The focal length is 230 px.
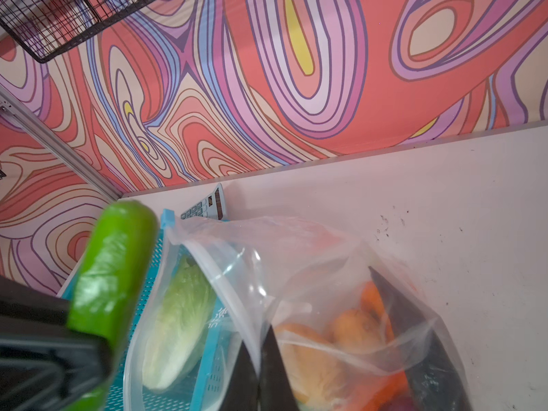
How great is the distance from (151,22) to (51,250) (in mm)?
651

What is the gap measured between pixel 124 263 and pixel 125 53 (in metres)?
0.564

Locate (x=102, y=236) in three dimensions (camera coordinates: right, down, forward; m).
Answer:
(-0.062, 0.010, 0.079)

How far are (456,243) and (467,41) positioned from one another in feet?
0.970

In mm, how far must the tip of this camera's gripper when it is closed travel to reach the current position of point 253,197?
466

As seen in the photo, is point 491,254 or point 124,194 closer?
point 491,254

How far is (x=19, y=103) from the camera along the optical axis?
0.577m

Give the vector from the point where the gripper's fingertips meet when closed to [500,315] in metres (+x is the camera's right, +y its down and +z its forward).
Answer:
(0.274, 0.072, 0.197)

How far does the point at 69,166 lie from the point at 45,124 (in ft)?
0.408

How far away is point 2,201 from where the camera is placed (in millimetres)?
545

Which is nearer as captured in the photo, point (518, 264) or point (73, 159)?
point (518, 264)

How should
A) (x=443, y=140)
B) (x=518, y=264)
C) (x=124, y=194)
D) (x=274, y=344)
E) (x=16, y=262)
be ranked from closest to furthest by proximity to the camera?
1. (x=274, y=344)
2. (x=518, y=264)
3. (x=443, y=140)
4. (x=16, y=262)
5. (x=124, y=194)

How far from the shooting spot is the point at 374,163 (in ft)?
1.614

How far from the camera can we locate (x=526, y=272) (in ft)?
1.009

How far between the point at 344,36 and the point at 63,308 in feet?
1.574

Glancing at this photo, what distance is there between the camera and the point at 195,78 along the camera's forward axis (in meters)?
0.483

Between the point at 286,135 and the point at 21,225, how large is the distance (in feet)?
2.420

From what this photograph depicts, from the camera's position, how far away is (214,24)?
1.338 feet

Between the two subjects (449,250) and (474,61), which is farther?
(474,61)

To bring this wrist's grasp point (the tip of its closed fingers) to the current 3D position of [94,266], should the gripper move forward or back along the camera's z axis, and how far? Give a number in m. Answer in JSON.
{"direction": "back", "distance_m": 0.017}

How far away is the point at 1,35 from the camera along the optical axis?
0.444 meters

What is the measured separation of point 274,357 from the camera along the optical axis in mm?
73

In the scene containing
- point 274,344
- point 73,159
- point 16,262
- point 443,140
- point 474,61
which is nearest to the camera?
point 274,344

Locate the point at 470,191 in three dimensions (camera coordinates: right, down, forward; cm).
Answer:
(31.4, -2.1, 39.2)

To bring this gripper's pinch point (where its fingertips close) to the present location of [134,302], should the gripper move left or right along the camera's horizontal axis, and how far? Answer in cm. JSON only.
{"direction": "left", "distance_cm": 4.6}

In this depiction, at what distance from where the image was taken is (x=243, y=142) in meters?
0.581

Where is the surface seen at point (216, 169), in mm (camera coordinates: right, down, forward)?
(-169, -99, 658)
